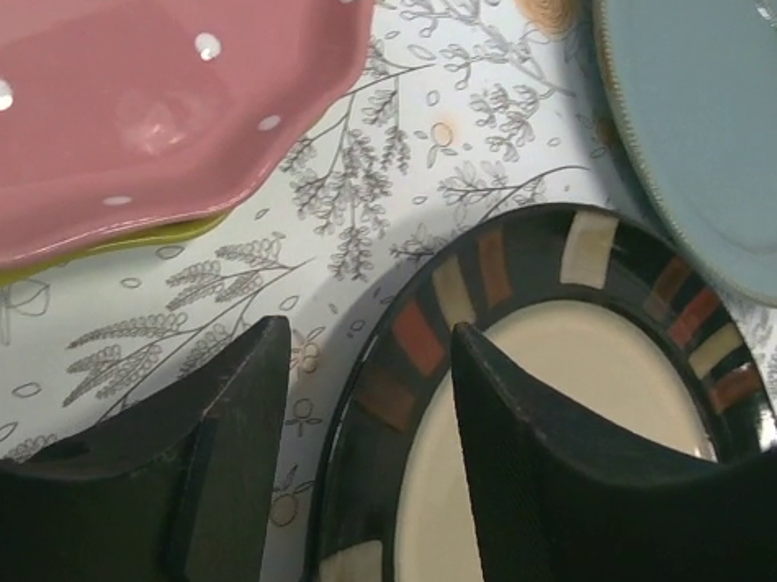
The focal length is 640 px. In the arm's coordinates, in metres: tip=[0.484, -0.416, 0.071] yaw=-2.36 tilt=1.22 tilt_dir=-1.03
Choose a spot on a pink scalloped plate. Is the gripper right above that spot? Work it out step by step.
Pink scalloped plate: at (107, 38)
Going straight down, the gripper lands at: (286, 352)
Gap right in the image ≈ -0.062 m
Gap up in the image ≈ 0.063 m
Image right, in the arm's axes = (cos(yaw), sin(yaw)) = (cos(-2.36), sin(-2.36)) = (-0.710, -0.704)
Image up, in the arm's axes = (-sin(yaw), cos(yaw)) = (0.704, -0.710)
Move = gap right * image right + gap up * image up = -0.062 * (-0.710, -0.704) + 0.063 * (0.704, -0.710) = (0.088, -0.001) m
Target = tip + move = (0.484, -0.416) + (0.088, -0.001) = (0.572, -0.417) m
Distance to move = sqrt(0.088^2 + (-0.001)^2) = 0.088 m
Lined up (within 0.02 m)? 0.088 >= 0.02, so no
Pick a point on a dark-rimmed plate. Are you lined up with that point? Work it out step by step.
Dark-rimmed plate: at (581, 349)
Going straight down, the gripper lands at: (286, 352)
Gap right in the image ≈ 0.112 m
Gap up in the image ≈ 0.007 m
Image right, in the arm's axes = (cos(yaw), sin(yaw)) = (cos(-2.36), sin(-2.36)) = (-0.710, -0.704)
Image up, in the arm's axes = (-sin(yaw), cos(yaw)) = (0.704, -0.710)
Move = gap right * image right + gap up * image up = 0.112 * (-0.710, -0.704) + 0.007 * (0.704, -0.710) = (-0.075, -0.084) m
Target = tip + move = (0.484, -0.416) + (-0.075, -0.084) = (0.409, -0.500) m
Distance to move = sqrt((-0.075)^2 + (-0.084)^2) = 0.113 m
Lined up (within 0.02 m)? 0.113 >= 0.02, so no
